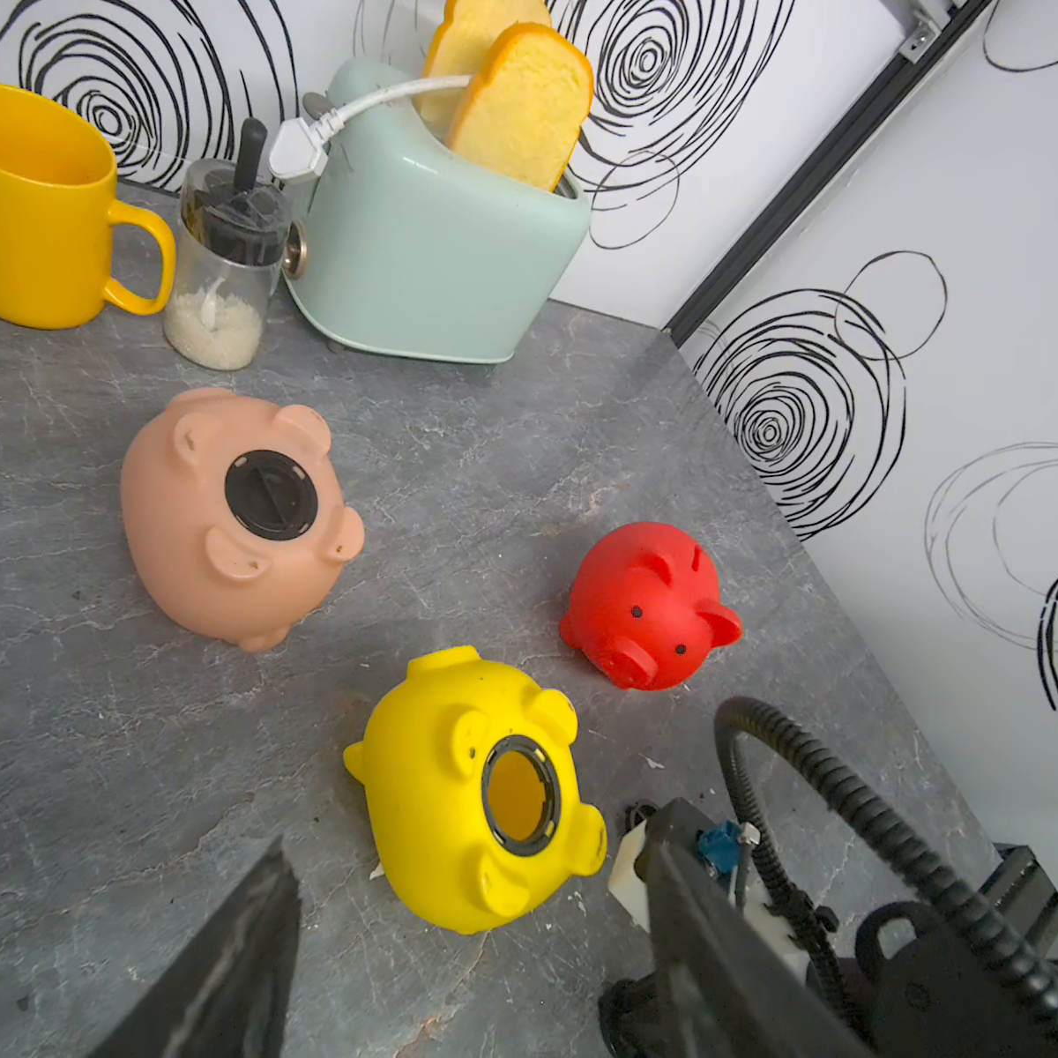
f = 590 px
If the photo were cut along a vertical line running between the red piggy bank at (649, 619) and the pale pink piggy bank at (243, 531), which piece would hold the red piggy bank at (649, 619), the right or left one?
right

If I tell someone to run a cable straight from the camera to one object, which needs more cable, the pale pink piggy bank at (243, 531) or the red piggy bank at (649, 619)?
the red piggy bank

Suppose both were swapped for identical balls at the same spots. Which ball would appear tinier, the red piggy bank at (649, 619) or the pale pink piggy bank at (243, 531)?
the red piggy bank

If the pale pink piggy bank at (243, 531) were pushed sideways until it fit snugly against the red piggy bank at (649, 619), which way would it travel in the photo, left or right?
right

